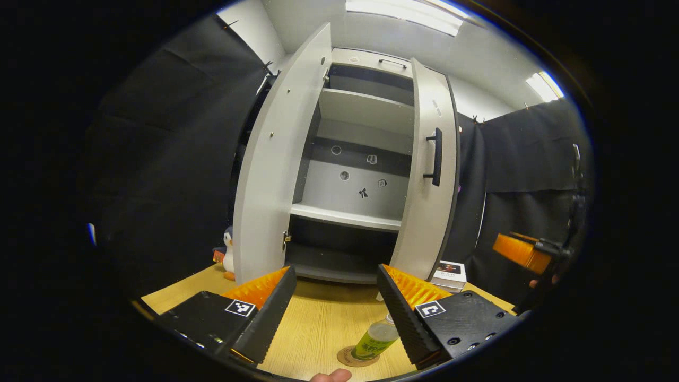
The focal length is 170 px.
Point to the toy penguin.
Answer:
(228, 254)
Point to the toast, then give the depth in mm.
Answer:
I can't see the toast here.
